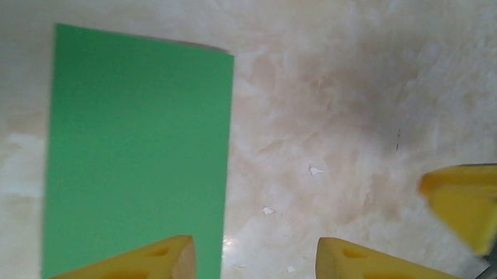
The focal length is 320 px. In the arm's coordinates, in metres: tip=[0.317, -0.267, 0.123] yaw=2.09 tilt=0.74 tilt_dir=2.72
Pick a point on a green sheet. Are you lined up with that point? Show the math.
Green sheet: at (141, 105)
Spot straight below the gripper: (142, 188)
Offset right in the picture ≈ -0.001 m
Offset up in the picture ≈ 0.047 m
Picture right, in the arm's axes = (cos(yaw), sin(yaw)) = (cos(2.09), sin(2.09)) = (-0.496, 0.868)
Picture up, in the arm's axes = (-sin(yaw), cos(yaw)) = (-0.868, -0.496)
Move = offset right * picture right + offset up * picture up = -0.001 * (-0.496, 0.868) + 0.047 * (-0.868, -0.496) = (-0.040, -0.024) m
Goal = tip + move = (0.317, -0.267) + (-0.040, -0.024) = (0.277, -0.291) m
Distance to move = sqrt((-0.040)^2 + (-0.024)^2) = 0.047 m
Lined up (within 0.02 m)? 0.047 >= 0.02, so no
